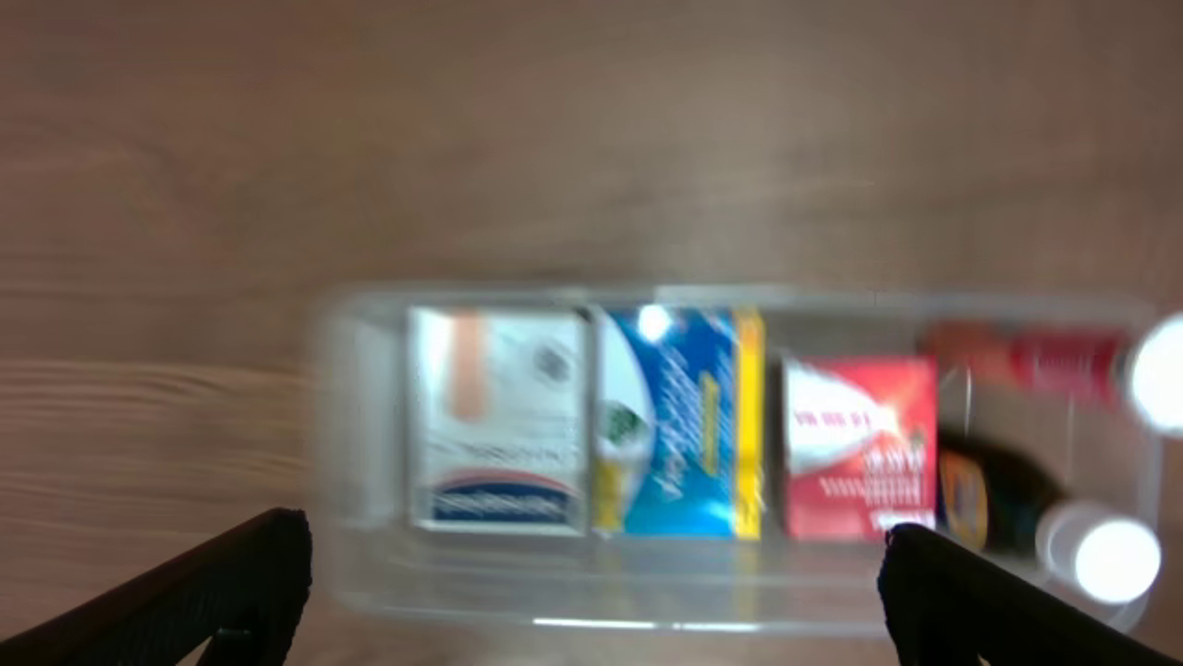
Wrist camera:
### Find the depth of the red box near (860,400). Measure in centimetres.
28.7

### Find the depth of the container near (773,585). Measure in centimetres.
33.1

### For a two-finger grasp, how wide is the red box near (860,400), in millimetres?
70

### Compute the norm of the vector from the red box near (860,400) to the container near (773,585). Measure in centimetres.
11.9

